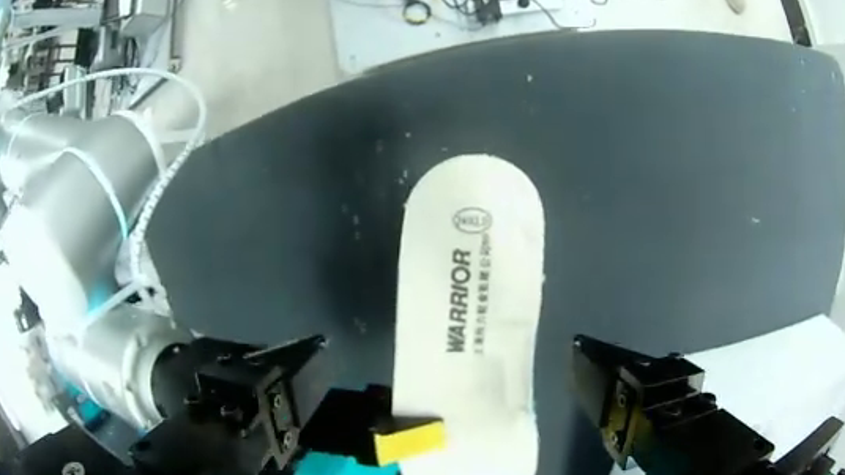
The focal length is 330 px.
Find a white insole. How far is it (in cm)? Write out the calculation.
Pixel: (470, 314)
Opposite edges: (394, 339), (535, 343)
Span in pixels = sqrt((535 - 394)**2 + (343 - 339)**2) = 141 px
Physical span ~ 6.8 cm
Distance from the camera = focal length * physical span / span in pixels = 330 * 6.8 / 141 = 15.9 cm
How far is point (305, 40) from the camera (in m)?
1.009
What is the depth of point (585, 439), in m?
0.377
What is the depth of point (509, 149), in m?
0.293
